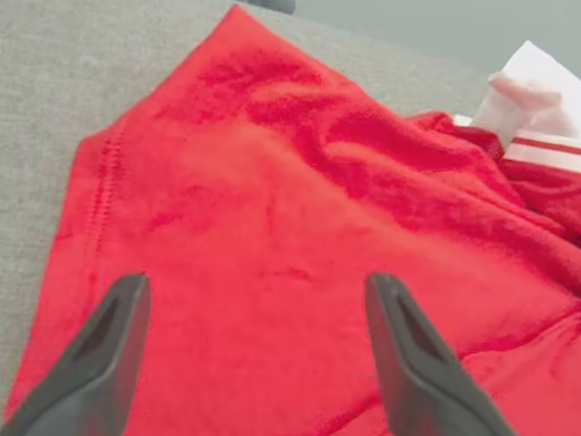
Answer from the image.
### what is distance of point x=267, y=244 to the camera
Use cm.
22.4 centimetres

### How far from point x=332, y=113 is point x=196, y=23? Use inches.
5.2 inches

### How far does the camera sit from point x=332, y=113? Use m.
0.258 metres

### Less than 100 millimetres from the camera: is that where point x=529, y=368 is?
no

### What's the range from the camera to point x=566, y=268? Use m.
0.273 metres

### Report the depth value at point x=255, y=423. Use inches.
7.0 inches

